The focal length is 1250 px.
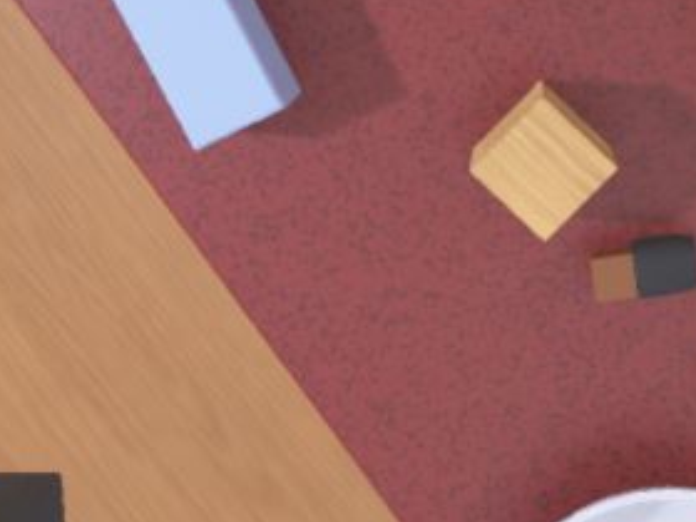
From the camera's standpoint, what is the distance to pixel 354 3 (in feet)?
1.249

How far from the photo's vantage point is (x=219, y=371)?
1.221 m

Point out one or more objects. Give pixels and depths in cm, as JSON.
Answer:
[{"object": "block", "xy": [543, 160], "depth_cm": 35.7}, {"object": "plug", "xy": [647, 269], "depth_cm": 37.7}]

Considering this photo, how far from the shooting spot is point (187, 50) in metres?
0.362

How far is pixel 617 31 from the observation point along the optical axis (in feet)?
1.221

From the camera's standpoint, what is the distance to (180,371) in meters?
1.226

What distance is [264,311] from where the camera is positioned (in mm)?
414

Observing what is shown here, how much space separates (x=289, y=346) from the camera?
0.417m
